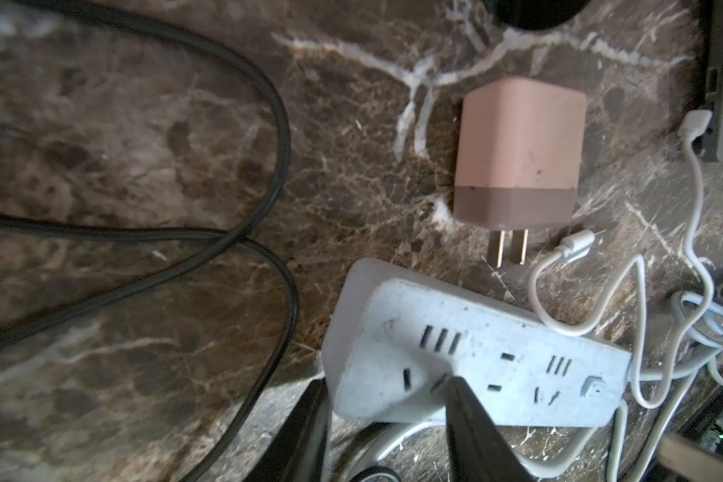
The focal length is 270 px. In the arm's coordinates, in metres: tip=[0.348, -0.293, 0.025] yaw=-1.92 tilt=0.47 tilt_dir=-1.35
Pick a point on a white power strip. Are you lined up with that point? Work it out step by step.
White power strip: at (415, 330)
Going straight down, the gripper lands at: (385, 392)
Gap right in the image ≈ 0.007 m
Gap up in the image ≈ 0.026 m
Image right, in the arm's axes = (cos(yaw), sin(yaw)) = (cos(-1.92), sin(-1.92)) = (-0.342, -0.940)
Image up, in the arm's axes = (-sin(yaw), cos(yaw)) = (0.940, -0.342)
Move = gap right · image right + gap up · image up = 0.007 · (-0.342, -0.940) + 0.026 · (0.940, -0.342) = (0.022, -0.015) m
Goal = tip + move = (0.348, -0.293) + (0.022, -0.015) = (0.370, -0.308) m
Length of the move = √(0.022² + (-0.015)²) = 0.027 m
Lined up (within 0.02 m)? 0.027 ≥ 0.02, so no
